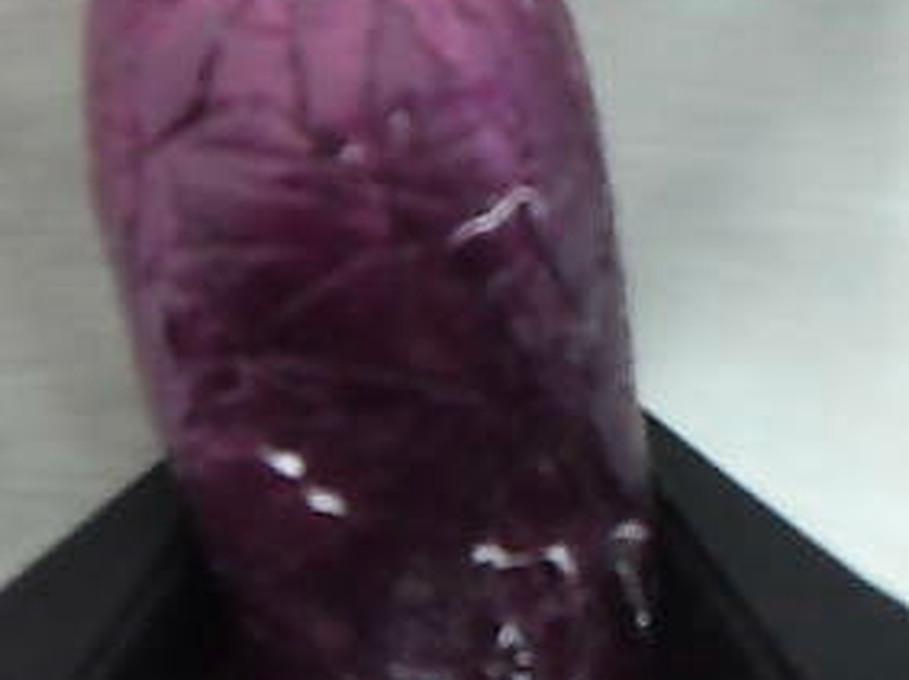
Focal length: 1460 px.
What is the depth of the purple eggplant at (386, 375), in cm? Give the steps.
Physical size ≈ 3.1 cm
Endpoints: (160, 419), (622, 330)
Size in pixels = sqrt((622 - 160)^2 + (419 - 330)^2) = 470 px
Depth = focal length * physical size / size in pixels = 1460 * 3.1 / 470 = 9.6 cm
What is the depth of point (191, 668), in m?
0.106
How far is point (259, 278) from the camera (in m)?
0.089
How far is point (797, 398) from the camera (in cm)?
15.1
